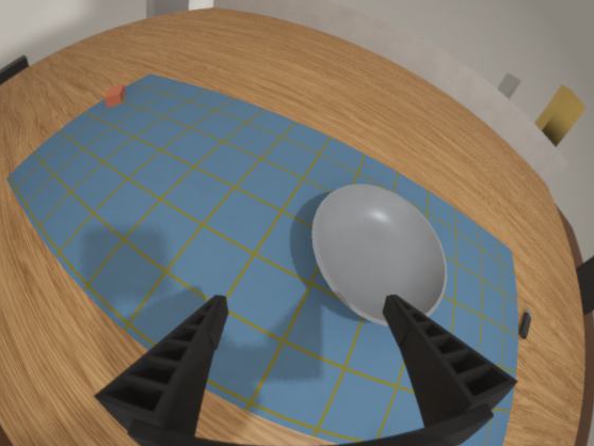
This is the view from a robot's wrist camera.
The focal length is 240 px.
Prompt: Determine the distance from the plug seen at (525, 323) to the block seen at (115, 95).
Response: Around 24.3 inches.

Prompt: If I'm looking through this camera, how far away is the plug seen at (525, 323)?
Response: About 7.5 inches.

Prompt: Camera-wise, the block seen at (115, 95) or the bowl seen at (378, 251), which is closer?
Response: The bowl is nearer the lens.

Prompt: Which is further into the scene, pixel (155, 268) or pixel (428, 173)?
Response: My answer is pixel (428, 173).

Prompt: For this image, is pixel (170, 78) less than 5 inches away from the camera? Answer yes or no.
Response: no

